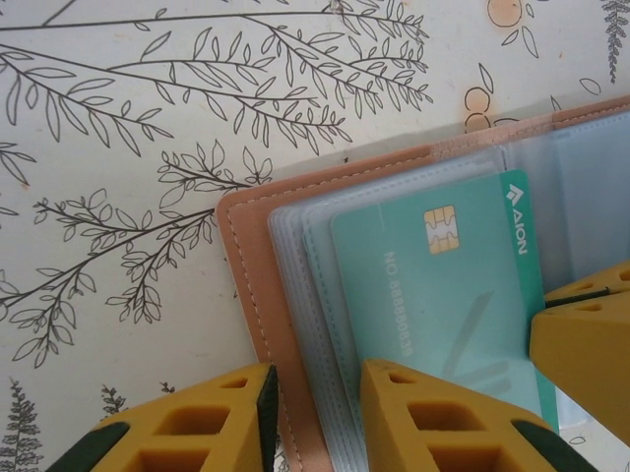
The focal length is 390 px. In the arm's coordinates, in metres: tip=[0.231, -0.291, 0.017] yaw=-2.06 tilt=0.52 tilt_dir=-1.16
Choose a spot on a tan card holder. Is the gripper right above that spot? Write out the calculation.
Tan card holder: at (246, 285)
Spot straight below the gripper: (313, 374)
Gap right in the picture ≈ -0.016 m
Gap up in the picture ≈ 0.023 m
Picture right, in the arm's axes = (cos(yaw), sin(yaw)) = (cos(-2.06), sin(-2.06)) = (-0.470, -0.883)
Picture up, in the arm's axes = (-sin(yaw), cos(yaw)) = (0.883, -0.470)
Move = gap right · picture right + gap up · picture up = -0.016 · (-0.470, -0.883) + 0.023 · (0.883, -0.470) = (0.028, 0.003) m
Target = tip + move = (0.231, -0.291) + (0.028, 0.003) = (0.259, -0.288) m
Distance to move = √(0.028² + 0.003²) = 0.028 m
Lined up (within 0.02 m)? 0.028 ≥ 0.02, so no
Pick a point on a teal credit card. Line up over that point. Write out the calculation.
Teal credit card: at (433, 285)
Spot straight below the gripper: (313, 374)
Gap right in the picture ≈ 0.029 m
Gap up in the picture ≈ 0.021 m
Picture right, in the arm's axes = (cos(yaw), sin(yaw)) = (cos(-2.06), sin(-2.06)) = (-0.470, -0.883)
Picture up, in the arm's axes = (-sin(yaw), cos(yaw)) = (0.883, -0.470)
Move = gap right · picture right + gap up · picture up = 0.029 · (-0.470, -0.883) + 0.021 · (0.883, -0.470) = (0.005, -0.035) m
Target = tip + move = (0.231, -0.291) + (0.005, -0.035) = (0.236, -0.326) m
Distance to move = √(0.005² + (-0.035)²) = 0.035 m
Lined up already (within 0.02 m)? 0.035 ≥ 0.02, so no
